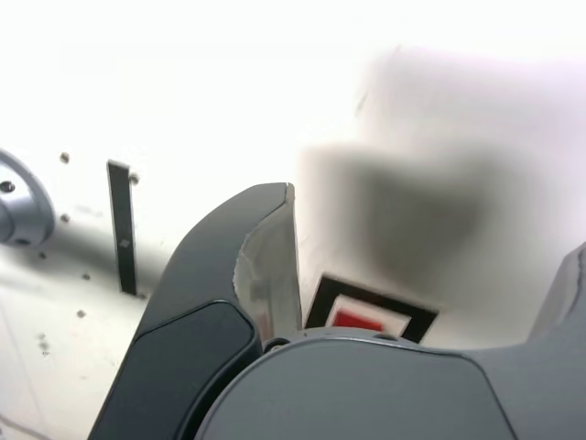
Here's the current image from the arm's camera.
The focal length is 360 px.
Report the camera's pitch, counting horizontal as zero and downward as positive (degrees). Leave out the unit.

56

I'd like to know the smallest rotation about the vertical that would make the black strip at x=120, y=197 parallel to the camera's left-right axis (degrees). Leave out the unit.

79

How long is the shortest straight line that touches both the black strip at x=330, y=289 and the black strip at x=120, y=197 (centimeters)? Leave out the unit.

17.1

